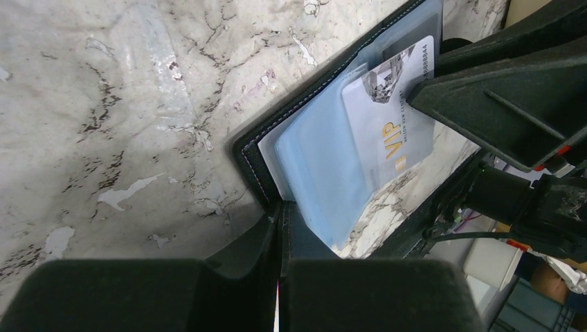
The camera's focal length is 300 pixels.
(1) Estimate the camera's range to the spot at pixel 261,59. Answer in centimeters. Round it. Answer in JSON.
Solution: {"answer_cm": 11}
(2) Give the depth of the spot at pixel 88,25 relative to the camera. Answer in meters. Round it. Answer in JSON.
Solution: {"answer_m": 0.07}
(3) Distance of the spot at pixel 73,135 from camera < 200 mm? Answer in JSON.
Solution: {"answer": true}
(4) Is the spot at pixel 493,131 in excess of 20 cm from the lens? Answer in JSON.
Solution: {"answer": false}
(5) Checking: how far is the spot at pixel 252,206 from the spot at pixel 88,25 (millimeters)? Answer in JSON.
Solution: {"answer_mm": 91}
